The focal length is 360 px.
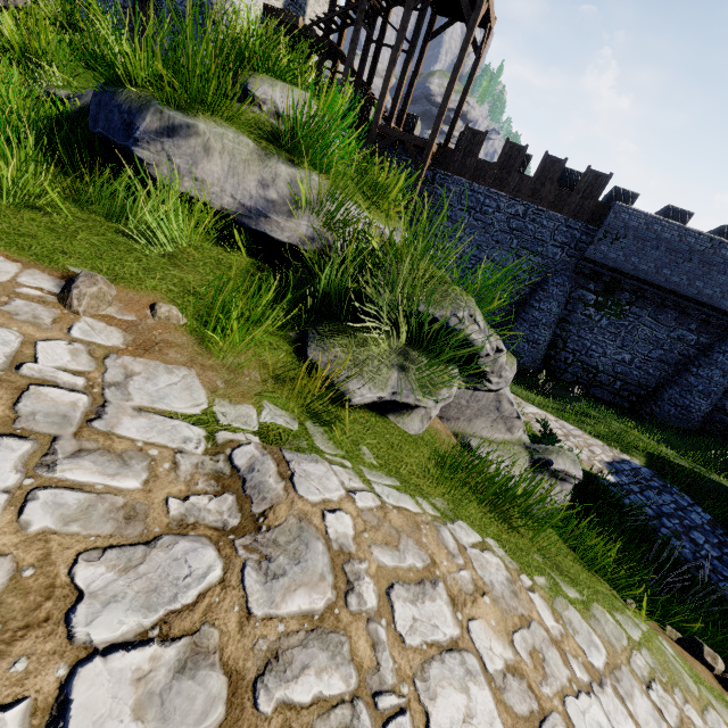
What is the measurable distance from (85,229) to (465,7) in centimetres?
1973

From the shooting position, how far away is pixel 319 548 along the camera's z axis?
1.55 m

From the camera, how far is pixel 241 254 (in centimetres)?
375

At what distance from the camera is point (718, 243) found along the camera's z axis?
15891 millimetres

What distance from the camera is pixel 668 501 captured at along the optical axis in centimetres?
940

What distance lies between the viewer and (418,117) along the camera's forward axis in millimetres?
21531

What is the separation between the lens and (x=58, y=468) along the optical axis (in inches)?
55.5

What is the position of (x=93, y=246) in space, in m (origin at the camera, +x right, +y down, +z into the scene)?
(-1.97, -0.86, 2.65)

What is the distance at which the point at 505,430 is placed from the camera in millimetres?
5152

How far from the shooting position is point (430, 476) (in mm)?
3080

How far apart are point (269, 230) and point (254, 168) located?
598mm

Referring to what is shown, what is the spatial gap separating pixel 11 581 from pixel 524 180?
21213 mm

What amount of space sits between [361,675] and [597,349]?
2233 centimetres

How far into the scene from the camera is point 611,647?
2.37m

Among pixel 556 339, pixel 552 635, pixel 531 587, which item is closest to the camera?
pixel 552 635

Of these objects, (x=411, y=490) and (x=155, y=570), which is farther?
(x=411, y=490)

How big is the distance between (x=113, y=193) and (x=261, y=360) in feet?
7.50

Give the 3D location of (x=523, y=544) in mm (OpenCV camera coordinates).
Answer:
(1297, 1463, 2953)

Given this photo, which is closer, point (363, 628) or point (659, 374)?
point (363, 628)

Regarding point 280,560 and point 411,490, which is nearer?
point 280,560

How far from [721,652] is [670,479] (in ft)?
22.6

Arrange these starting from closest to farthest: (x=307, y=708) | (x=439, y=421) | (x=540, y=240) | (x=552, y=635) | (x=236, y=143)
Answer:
(x=307, y=708) → (x=552, y=635) → (x=236, y=143) → (x=439, y=421) → (x=540, y=240)

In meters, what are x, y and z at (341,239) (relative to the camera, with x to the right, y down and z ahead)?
(-0.24, -1.34, 3.92)
